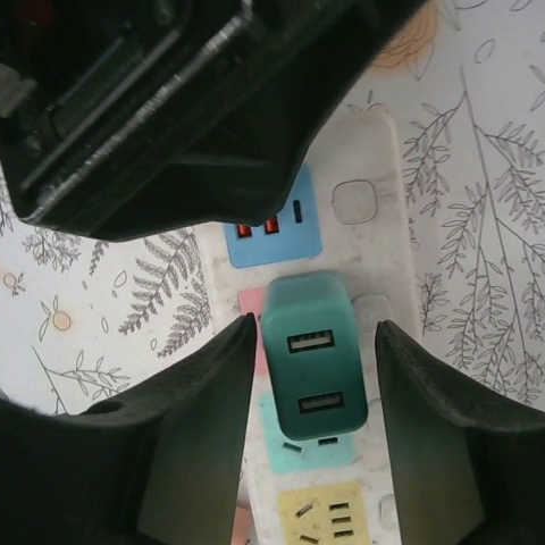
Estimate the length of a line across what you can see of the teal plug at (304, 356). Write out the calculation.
Physical size ~ 2.5 cm
Edges: (268, 362), (358, 348)
Size in the image = sqrt((358 - 268)**2 + (362 - 348)**2) = 91 px
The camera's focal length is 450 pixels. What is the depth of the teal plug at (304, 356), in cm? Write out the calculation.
Distance from the camera = focal length * physical size / size in the image = 450 * 2.5 / 91 = 12.4 cm
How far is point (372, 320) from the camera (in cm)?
16.6
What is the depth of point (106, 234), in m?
0.09
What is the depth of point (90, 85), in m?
0.07
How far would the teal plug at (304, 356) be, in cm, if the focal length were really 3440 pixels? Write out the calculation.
Distance from the camera = focal length * physical size / size in the image = 3440 * 2.5 / 91 = 94.5 cm
